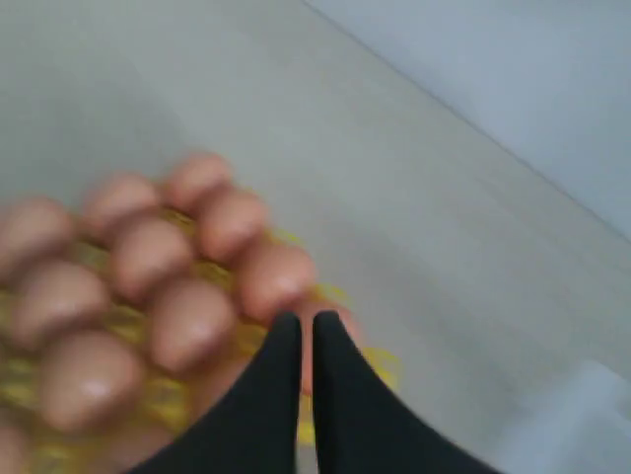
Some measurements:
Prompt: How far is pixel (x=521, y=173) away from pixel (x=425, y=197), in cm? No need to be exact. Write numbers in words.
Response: ten centimetres

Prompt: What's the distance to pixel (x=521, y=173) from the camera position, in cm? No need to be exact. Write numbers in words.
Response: forty-three centimetres

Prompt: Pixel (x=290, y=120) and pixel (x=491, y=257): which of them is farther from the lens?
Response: pixel (x=290, y=120)

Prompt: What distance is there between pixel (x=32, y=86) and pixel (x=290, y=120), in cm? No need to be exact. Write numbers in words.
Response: twenty-two centimetres

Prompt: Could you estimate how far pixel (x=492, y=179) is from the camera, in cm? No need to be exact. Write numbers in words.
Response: forty-two centimetres

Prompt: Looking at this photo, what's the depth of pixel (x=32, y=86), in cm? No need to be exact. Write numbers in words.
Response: forty-one centimetres

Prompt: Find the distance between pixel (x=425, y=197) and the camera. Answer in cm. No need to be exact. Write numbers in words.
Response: forty centimetres

